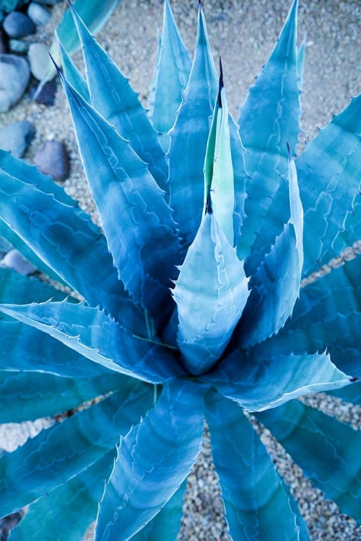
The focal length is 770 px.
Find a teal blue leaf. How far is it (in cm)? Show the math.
Location: (128, 208)
Endpoints: (59, 72), (165, 317)
Apparent size = √((165 - 59)² + (317 - 72)²) = 267 px
Actual size ≈ 29.6 cm
Depth = focal length × actual size / apparent size = 770 × 29.6 / 267 = 85.4 cm
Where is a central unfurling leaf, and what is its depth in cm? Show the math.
Location: (209, 296)
Endpoints: (199, 373), (212, 213)
Apparent size = √((212 - 199)² + (373 - 213)²) = 161 px
Actual size ≈ 16.0 cm
Depth = focal length × actual size / apparent size = 770 × 16.0 / 161 = 76.5 cm
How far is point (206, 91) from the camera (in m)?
0.826
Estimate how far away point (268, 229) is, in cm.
93.4
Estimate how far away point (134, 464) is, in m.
0.806
